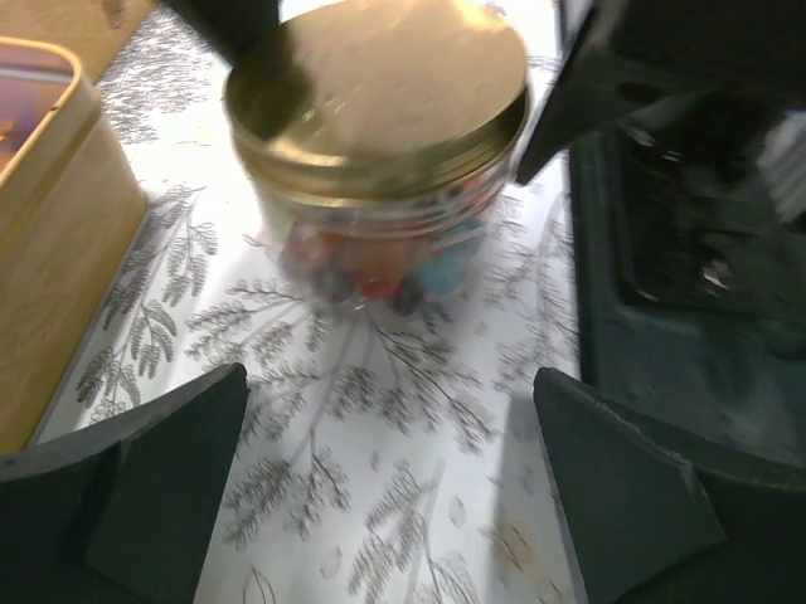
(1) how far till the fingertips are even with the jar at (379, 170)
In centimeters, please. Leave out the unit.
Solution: 1.5
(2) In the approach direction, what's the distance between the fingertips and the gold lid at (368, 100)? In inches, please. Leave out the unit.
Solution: 1.4
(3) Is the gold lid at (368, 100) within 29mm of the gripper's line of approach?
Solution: no
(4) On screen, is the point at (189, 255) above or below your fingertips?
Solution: above
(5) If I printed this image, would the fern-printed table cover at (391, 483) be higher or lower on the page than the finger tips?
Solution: lower
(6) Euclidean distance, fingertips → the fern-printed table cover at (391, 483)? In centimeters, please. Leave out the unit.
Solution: 3.4
